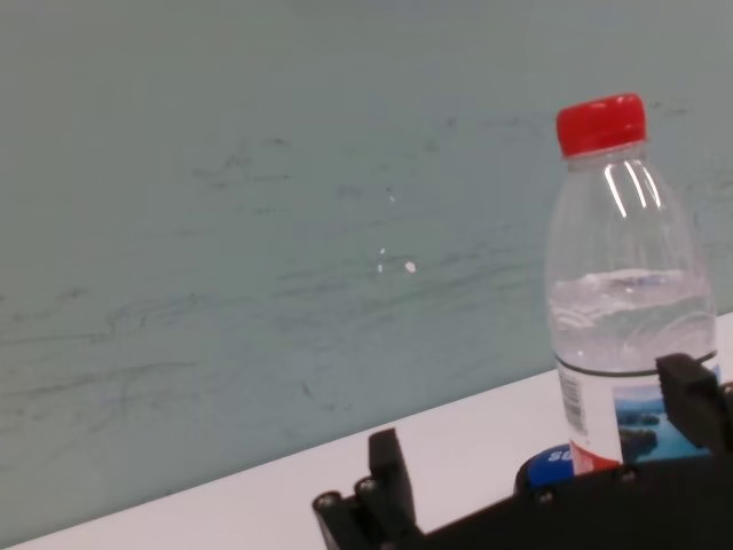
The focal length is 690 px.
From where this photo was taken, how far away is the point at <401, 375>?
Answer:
around 22.6 inches
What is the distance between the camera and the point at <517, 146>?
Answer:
around 22.9 inches
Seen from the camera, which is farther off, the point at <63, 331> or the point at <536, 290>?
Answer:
the point at <536, 290>
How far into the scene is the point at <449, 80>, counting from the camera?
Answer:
around 21.7 inches
